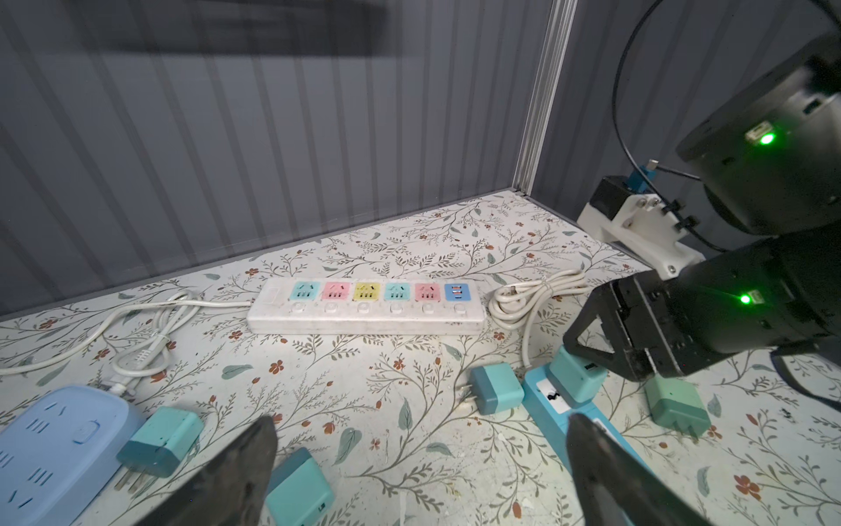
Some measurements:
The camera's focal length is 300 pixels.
1. If I flick the teal cube plug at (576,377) sideways toward whichever left-or-right border of the image is closest, does it go right or left?
right
2. Loading items starting from the right side of the image, is the blue square socket block at (497,389) loaded after or before the white power strip at (299,305)?
before
3. Is it wrong to say that the teal cube plug sits left of the white power strip at (299,305) from the camera's point of view?
yes
4. Gust hitting the blue power strip at (550,413) on its outward-facing side: would it move right or left in the photo?
left
5. If the blue power strip at (550,413) slid a bit leftward in the camera's view, would the room between it and the gripper become larger or smaller?
smaller
